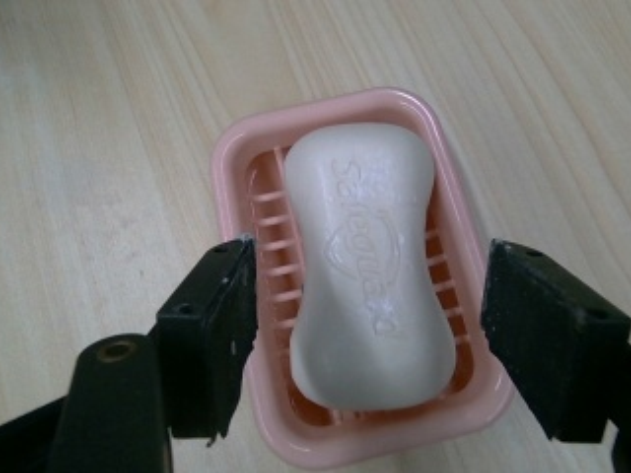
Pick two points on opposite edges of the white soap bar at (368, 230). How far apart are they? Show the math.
True size ≈ 8.8 cm
Endpoints: (365, 124), (374, 408)
Size in pixels = sqrt((374 - 365)^2 + (408 - 124)^2) = 284 px
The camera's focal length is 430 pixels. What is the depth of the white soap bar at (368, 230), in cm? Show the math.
Distance from the camera = focal length * true size / size in pixels = 430 * 8.8 / 284 = 13.3 cm
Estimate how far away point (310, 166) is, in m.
0.137
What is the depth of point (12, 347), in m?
0.170
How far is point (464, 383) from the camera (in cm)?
14.5
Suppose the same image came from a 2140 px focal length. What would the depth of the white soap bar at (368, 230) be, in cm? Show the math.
Distance from the camera = focal length * true size / size in pixels = 2140 * 8.8 / 284 = 66.3 cm
